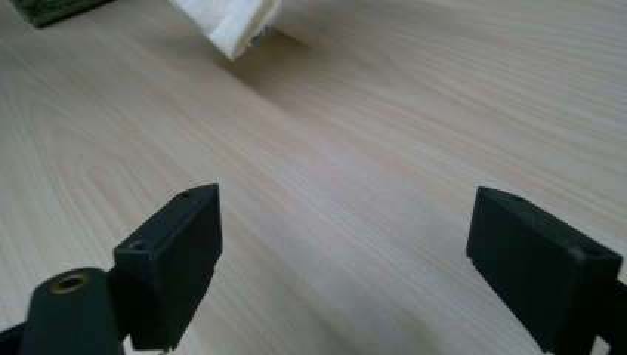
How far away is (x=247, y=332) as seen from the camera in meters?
0.127

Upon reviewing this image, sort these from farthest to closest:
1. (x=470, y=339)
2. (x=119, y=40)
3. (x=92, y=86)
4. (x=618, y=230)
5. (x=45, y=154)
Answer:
(x=119, y=40), (x=92, y=86), (x=45, y=154), (x=618, y=230), (x=470, y=339)

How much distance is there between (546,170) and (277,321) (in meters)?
0.150

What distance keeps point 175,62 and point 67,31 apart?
0.135 meters

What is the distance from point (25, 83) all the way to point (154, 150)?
0.487 ft

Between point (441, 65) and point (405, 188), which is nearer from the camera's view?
point (405, 188)

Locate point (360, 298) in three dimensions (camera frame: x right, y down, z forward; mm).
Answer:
(19, 50, 132)

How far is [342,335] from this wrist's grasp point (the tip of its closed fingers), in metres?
0.056

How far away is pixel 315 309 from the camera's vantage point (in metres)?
0.131

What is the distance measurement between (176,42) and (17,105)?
0.400 ft

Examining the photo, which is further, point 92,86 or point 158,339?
point 92,86

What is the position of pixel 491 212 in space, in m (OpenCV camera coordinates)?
(0.048, 0.009, 0.085)

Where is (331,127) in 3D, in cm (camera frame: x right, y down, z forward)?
(1.1, -2.9, 19.1)

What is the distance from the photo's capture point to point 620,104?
18.4 cm

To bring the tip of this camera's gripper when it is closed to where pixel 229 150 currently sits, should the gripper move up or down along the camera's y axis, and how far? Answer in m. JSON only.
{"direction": "up", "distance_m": 0.022}

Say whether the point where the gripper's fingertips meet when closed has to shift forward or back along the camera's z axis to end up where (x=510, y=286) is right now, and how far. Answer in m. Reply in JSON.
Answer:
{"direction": "back", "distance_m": 0.033}

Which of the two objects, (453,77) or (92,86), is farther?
(92,86)

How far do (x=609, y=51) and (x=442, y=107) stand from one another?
4.94 inches

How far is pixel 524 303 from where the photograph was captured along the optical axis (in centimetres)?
7.5

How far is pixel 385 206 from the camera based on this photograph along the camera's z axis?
157 millimetres

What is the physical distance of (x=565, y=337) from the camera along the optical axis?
0.214ft

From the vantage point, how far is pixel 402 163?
172mm

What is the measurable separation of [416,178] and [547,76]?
123 mm

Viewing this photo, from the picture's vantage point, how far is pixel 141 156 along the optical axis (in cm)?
18.9

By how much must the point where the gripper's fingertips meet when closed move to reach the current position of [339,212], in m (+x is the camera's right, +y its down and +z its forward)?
(0.004, 0.011, 0.044)

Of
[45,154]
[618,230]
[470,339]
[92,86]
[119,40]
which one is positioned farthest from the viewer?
[119,40]

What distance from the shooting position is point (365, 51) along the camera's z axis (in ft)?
0.774
